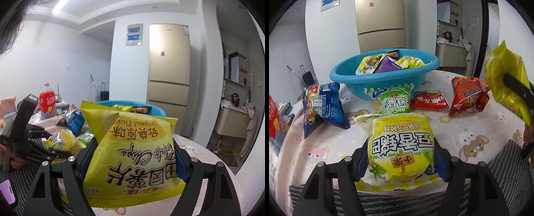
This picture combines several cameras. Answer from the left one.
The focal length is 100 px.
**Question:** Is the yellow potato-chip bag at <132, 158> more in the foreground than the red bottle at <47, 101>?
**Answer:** Yes

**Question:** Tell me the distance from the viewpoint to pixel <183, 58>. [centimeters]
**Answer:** 96.3 cm

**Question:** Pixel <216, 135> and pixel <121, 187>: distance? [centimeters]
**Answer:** 206.5 cm

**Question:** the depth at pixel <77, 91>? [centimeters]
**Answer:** 262.8 cm

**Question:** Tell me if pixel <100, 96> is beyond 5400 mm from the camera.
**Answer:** No

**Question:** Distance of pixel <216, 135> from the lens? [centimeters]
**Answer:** 134.8 cm

